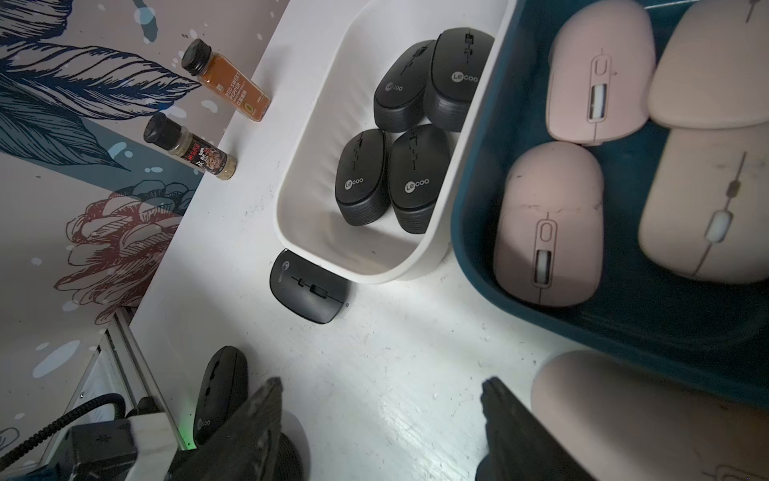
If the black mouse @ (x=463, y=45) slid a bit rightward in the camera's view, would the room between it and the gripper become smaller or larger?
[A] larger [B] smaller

A

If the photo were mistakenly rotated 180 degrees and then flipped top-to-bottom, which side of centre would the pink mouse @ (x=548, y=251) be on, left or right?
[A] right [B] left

B

